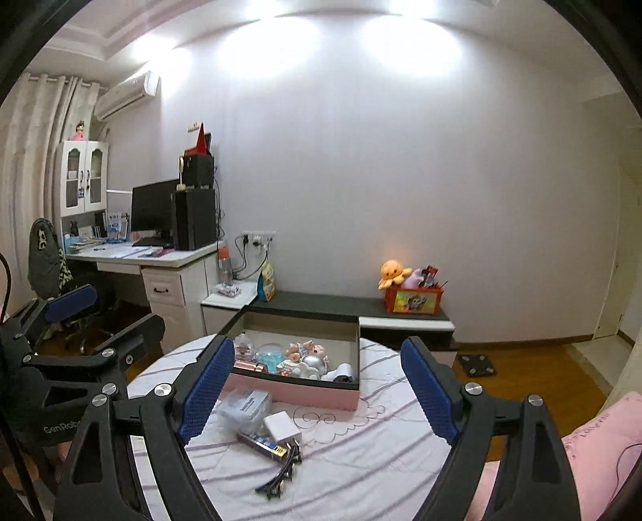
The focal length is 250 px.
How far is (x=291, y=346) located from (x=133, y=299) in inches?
91.64

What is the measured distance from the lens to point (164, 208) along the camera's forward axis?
144.2cm

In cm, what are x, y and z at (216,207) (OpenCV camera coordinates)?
(-66.2, -45.0, 153.2)

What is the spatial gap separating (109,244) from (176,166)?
0.920m

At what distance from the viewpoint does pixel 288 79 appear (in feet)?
4.115

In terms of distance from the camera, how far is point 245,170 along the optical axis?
57.59 inches

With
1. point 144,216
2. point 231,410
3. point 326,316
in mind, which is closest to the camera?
point 231,410

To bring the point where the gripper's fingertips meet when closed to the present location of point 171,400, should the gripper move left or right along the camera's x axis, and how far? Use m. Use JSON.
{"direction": "left", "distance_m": 0.050}

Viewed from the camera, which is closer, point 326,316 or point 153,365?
point 153,365

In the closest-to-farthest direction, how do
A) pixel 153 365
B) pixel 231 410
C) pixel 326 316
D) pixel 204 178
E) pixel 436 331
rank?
pixel 231 410 < pixel 153 365 < pixel 326 316 < pixel 436 331 < pixel 204 178

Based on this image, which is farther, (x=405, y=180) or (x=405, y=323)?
(x=405, y=180)

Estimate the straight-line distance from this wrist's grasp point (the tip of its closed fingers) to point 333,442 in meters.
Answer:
0.255

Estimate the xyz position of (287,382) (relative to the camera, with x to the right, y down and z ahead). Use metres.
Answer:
(-0.042, 0.167, 0.354)

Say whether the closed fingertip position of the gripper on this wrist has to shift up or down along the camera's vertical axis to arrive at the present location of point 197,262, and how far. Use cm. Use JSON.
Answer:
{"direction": "up", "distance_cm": 10.6}

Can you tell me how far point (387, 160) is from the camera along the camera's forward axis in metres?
1.332

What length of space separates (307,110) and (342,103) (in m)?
0.221

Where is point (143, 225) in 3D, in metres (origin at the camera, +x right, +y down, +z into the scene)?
(-1.282, -0.364, 1.497)

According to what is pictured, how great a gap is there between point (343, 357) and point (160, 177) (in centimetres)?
190.9

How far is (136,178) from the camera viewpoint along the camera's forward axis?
1.592 meters

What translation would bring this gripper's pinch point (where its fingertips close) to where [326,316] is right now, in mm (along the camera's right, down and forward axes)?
(25, 59, 436)

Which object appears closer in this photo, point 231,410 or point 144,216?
point 231,410

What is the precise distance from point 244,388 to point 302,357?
0.403ft

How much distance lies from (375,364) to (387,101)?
4.954ft

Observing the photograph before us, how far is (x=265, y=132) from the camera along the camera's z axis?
1380mm

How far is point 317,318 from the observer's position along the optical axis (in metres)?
0.566

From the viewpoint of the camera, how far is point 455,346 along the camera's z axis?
120.7cm

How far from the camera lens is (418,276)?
1.322 meters
